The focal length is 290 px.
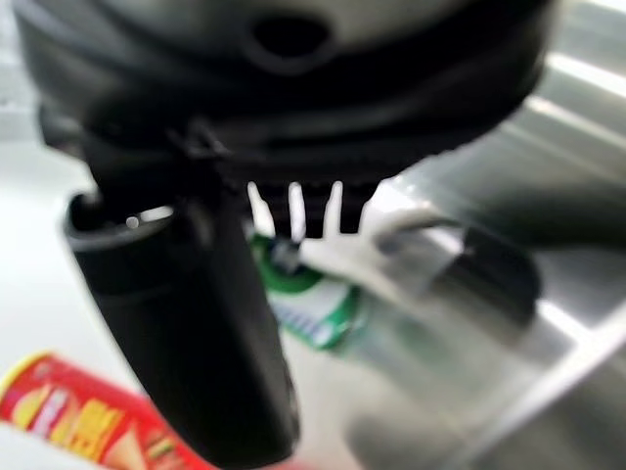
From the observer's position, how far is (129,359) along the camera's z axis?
65 millimetres

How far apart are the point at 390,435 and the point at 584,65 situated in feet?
0.72

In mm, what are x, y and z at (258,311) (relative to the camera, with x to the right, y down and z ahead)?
(-14, 18, 79)

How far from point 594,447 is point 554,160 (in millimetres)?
139

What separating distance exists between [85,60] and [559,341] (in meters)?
0.16

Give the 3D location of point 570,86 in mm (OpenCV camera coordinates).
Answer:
(139, -85, 157)

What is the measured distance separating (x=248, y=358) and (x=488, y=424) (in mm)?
94

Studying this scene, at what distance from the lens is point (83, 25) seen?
0.04 m

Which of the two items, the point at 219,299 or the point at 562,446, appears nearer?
the point at 219,299

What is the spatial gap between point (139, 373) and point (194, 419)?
0.80 inches

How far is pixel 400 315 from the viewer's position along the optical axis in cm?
17.9

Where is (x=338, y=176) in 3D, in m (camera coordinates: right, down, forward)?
(0.006, -0.015, 0.065)

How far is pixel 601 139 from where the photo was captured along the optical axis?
0.15 metres

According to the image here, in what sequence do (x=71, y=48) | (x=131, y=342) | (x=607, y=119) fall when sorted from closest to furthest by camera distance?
(x=71, y=48) → (x=131, y=342) → (x=607, y=119)

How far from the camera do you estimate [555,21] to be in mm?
46

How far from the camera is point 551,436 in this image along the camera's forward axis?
101mm

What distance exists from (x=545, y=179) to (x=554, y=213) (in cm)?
2.0

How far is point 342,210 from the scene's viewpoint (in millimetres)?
140

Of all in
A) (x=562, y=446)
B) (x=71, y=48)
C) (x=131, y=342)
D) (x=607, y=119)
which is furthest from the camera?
(x=607, y=119)

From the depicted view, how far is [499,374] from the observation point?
112mm

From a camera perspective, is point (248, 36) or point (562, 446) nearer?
point (248, 36)

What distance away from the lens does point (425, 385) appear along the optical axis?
0.16 m

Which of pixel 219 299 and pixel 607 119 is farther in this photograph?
pixel 607 119
